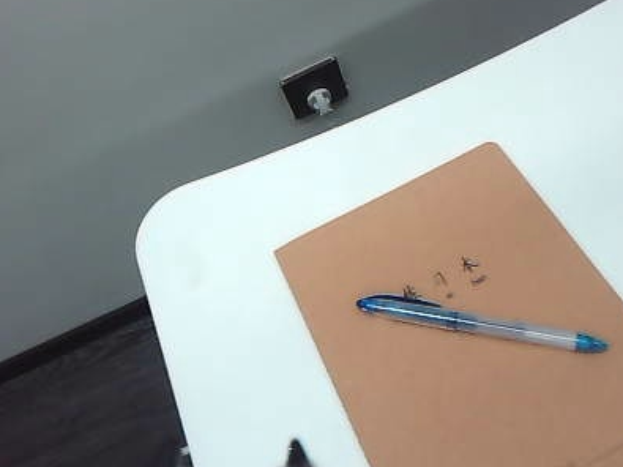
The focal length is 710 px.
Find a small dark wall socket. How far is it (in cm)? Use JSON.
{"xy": [314, 87], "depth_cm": 103.8}
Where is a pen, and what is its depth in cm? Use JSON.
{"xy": [402, 308], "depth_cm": 46.3}
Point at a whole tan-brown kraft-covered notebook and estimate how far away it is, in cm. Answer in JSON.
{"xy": [507, 447], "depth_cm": 40.7}
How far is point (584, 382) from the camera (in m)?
0.42
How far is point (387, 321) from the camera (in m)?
0.47
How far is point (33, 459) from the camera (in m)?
1.27
